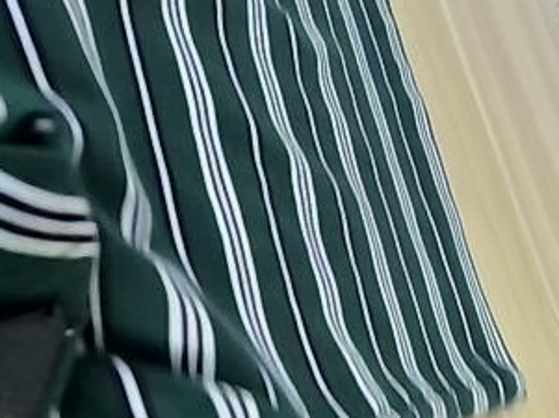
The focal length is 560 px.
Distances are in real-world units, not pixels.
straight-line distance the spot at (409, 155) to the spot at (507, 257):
0.100 meters.
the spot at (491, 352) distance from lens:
0.292 meters.
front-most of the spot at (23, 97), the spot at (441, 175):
The spot at (23, 97).
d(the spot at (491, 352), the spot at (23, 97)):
0.252 meters.
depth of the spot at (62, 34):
0.164 meters.
